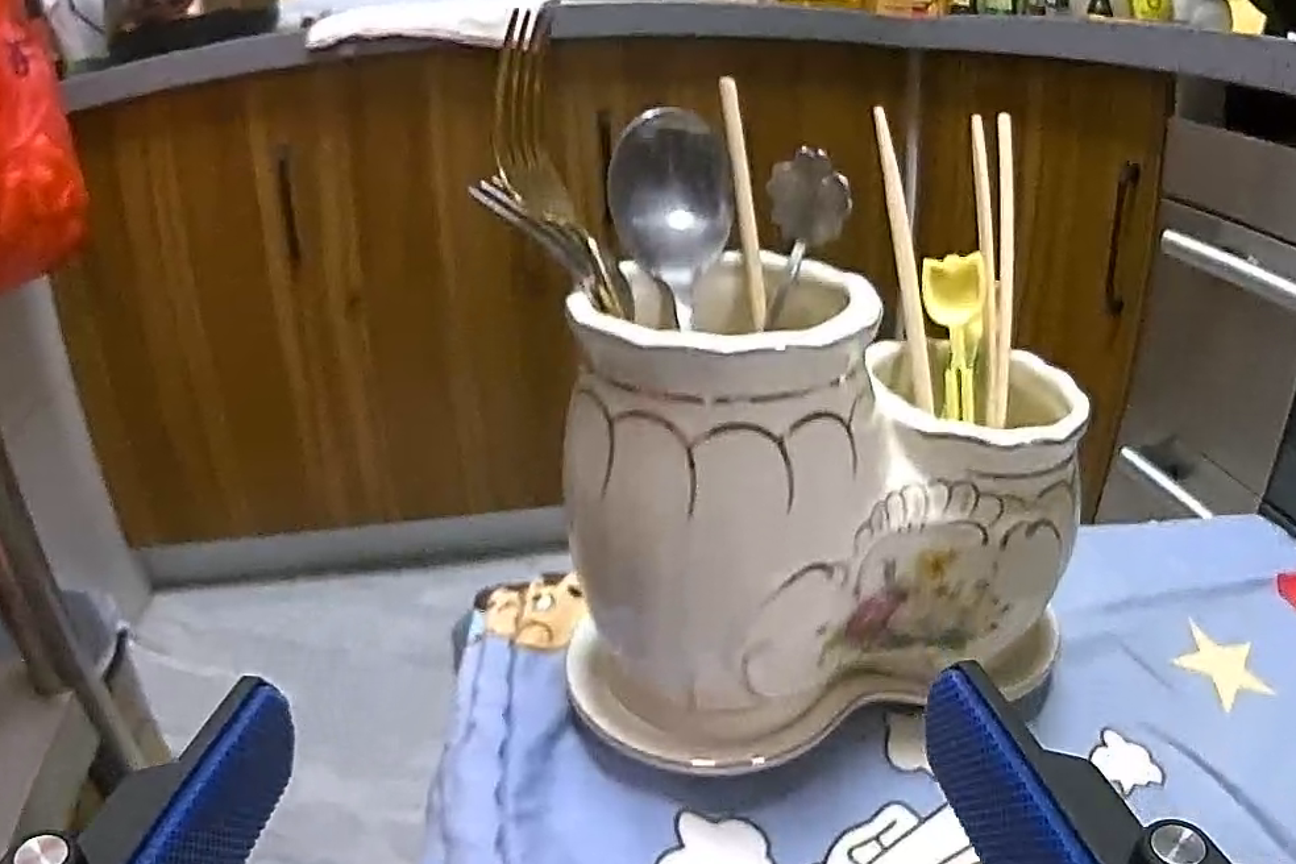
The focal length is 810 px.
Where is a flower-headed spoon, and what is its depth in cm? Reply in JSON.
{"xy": [810, 196], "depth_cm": 22.5}
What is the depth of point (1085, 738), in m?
0.25
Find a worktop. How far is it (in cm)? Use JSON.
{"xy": [1271, 773], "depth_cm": 21.5}
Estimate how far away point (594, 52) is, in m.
0.91
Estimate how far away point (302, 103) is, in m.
0.87
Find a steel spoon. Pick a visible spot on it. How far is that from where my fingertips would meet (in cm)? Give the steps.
Where the fingertips would meet: pixel (613, 668), depth ~ 13.1 cm
Steel spoon: pixel (672, 200), depth ~ 22.8 cm
Forward = object depth - fingertip depth = 22.8 - 13.1 = 9.7 cm
Right of the fingertips ~ 1.7 cm
Down from the fingertips ~ -10.9 cm
Straight-line distance = sqrt(forward**2 + right**2 + down**2) = sqrt(9.7**2 + 1.7**2 + (-10.9)**2) = 14.7 cm
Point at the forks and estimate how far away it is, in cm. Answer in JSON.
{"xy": [540, 207], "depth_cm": 23.0}
